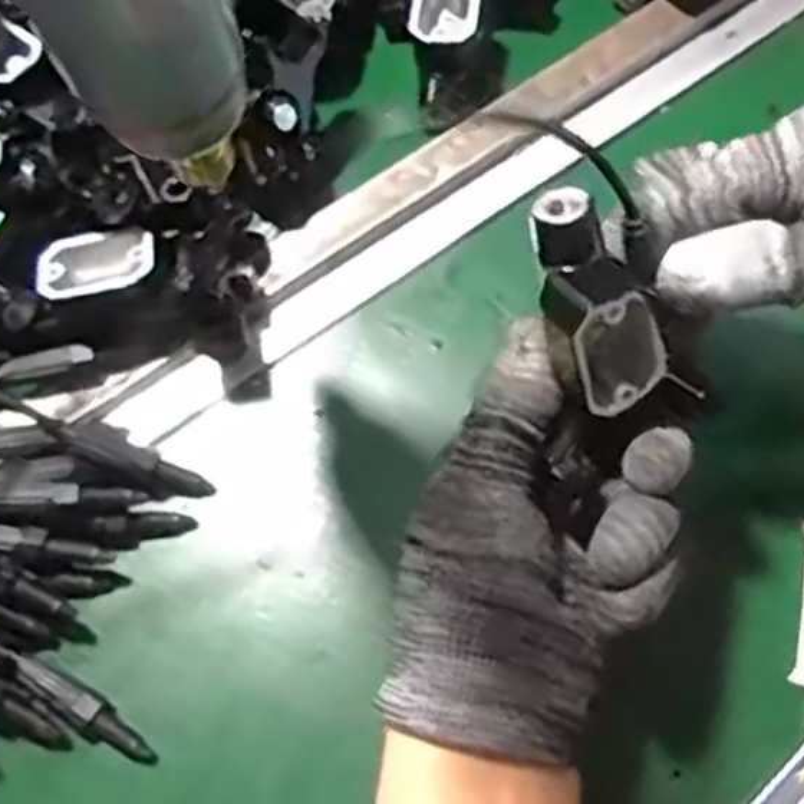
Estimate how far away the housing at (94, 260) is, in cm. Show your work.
Edges: (34, 274), (155, 251)
Physical size ≈ 4.4 cm
Apparent size = √((155 − 34)² + (274 − 251)²) = 123 px
Focal length ≈ 1050 px
Depth = focal length × physical size ÷ apparent size = 1050 × 4.4 ÷ 123 = 37.6 cm
